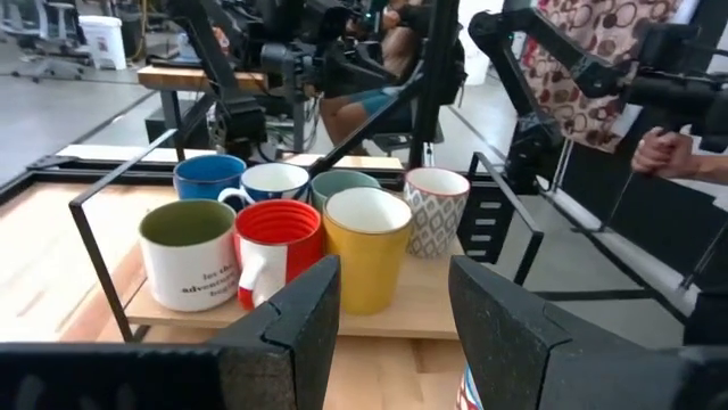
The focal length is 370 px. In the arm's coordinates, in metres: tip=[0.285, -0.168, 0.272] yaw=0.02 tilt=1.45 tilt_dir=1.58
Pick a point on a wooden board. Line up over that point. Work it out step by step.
Wooden board: pixel (418, 314)
Going straight down, the gripper lands: below the image
Gap right in the image ~ 0.072 m
Gap up in the image ~ 0.232 m
Image right, in the arm's axes = (cos(yaw), sin(yaw)) = (cos(0.02), sin(0.02)) = (1.000, 0.020)
Image up, in the arm's axes = (-sin(yaw), cos(yaw)) = (-0.020, 1.000)
Move = gap right * image right + gap up * image up = 0.072 * (1.000, 0.020) + 0.232 * (-0.020, 1.000) = (0.067, 0.233) m
New position = tip + move = (0.285, -0.168) + (0.067, 0.233) = (0.352, 0.065) m
Distance to move = sqrt(0.067**2 + 0.233**2) = 0.242 m
Lined up before the move (within 0.02 m)? 0.242 >= 0.02, so no
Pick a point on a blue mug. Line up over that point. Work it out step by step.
Blue mug: pixel (271, 181)
Going straight down, the gripper lands: below the image
Gap right in the image ~ -0.114 m
Gap up in the image ~ 0.320 m
Image right, in the arm's axes = (cos(yaw), sin(yaw)) = (cos(0.02), sin(0.02)) = (1.000, 0.020)
Image up, in the arm's axes = (-sin(yaw), cos(yaw)) = (-0.020, 1.000)
Move = gap right * image right + gap up * image up = -0.114 * (1.000, 0.020) + 0.320 * (-0.020, 1.000) = (-0.120, 0.318) m
New position = tip + move = (0.285, -0.168) + (-0.120, 0.318) = (0.165, 0.150) m
Distance to move = sqrt((-0.120)**2 + 0.318**2) = 0.340 m
Lined up before the move (within 0.02 m)? 0.340 >= 0.02, so no
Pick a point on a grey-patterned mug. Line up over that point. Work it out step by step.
Grey-patterned mug: pixel (436, 187)
Going straight down, the gripper lands: below the image
Gap right in the image ~ 0.093 m
Gap up in the image ~ 0.354 m
Image right, in the arm's axes = (cos(yaw), sin(yaw)) = (cos(0.02), sin(0.02)) = (1.000, 0.020)
Image up, in the arm's axes = (-sin(yaw), cos(yaw)) = (-0.020, 1.000)
Move = gap right * image right + gap up * image up = 0.093 * (1.000, 0.020) + 0.354 * (-0.020, 1.000) = (0.086, 0.356) m
New position = tip + move = (0.285, -0.168) + (0.086, 0.356) = (0.371, 0.188) m
Distance to move = sqrt(0.086**2 + 0.356**2) = 0.366 m
Lined up before the move (within 0.02 m)? 0.366 >= 0.02, so no
